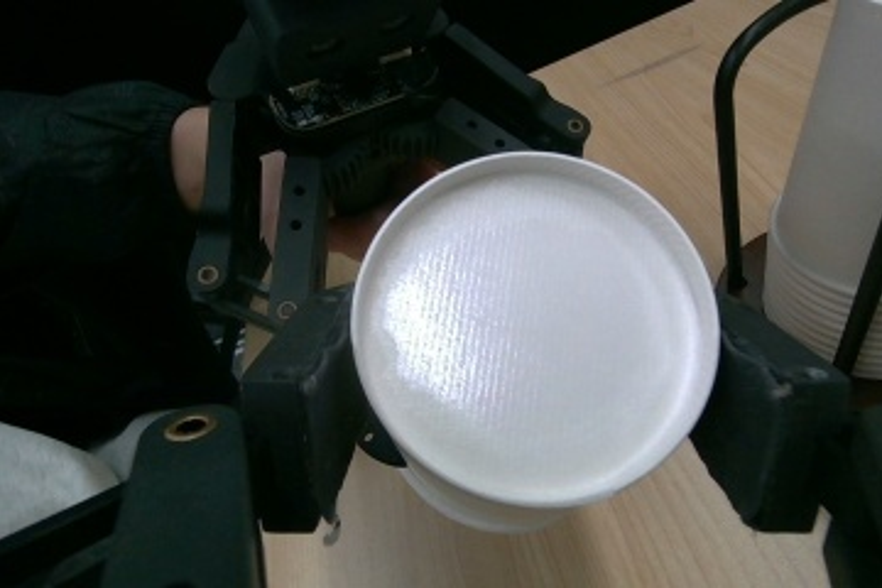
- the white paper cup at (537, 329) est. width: 2.1 inches
